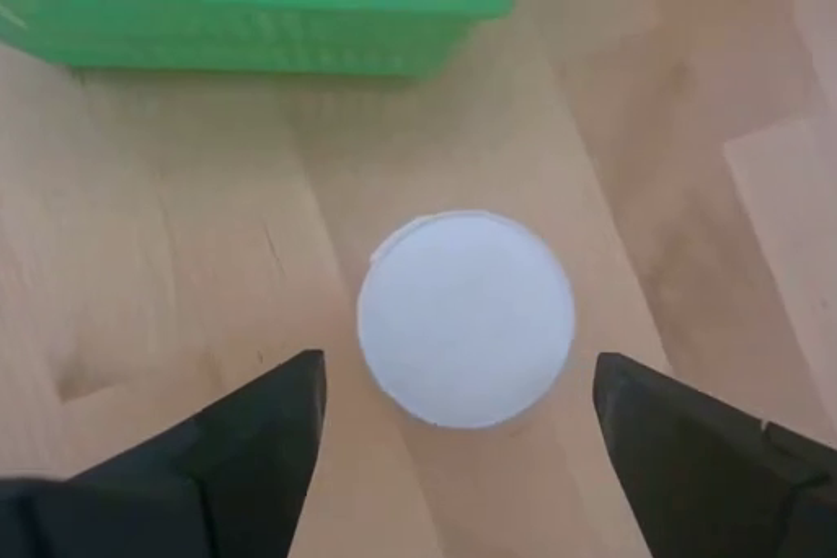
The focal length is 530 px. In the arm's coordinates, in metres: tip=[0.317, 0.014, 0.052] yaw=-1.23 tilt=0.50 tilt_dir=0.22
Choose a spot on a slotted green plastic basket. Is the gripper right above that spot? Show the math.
Slotted green plastic basket: pixel (380, 38)
Going straight down, the gripper lands at: (458, 383)
Error right in the picture ≈ -0.017 m
Error up in the picture ≈ 0.090 m
Picture right, in the arm's axes = (cos(yaw), sin(yaw)) = (cos(-1.23), sin(-1.23)) = (0.334, -0.942)
Picture up, in the arm's axes = (-sin(yaw), cos(yaw)) = (0.942, 0.334)
Move = error right × picture right + error up × picture up = -0.017 × (0.334, -0.942) + 0.090 × (0.942, 0.334) = (0.079, 0.046) m
Goal = tip + move = (0.317, 0.014) + (0.079, 0.046) = (0.396, 0.060) m
Distance to move = √(0.079² + 0.046²) = 0.091 m
Lined up (within 0.02 m)? 0.091 ≥ 0.02, so no
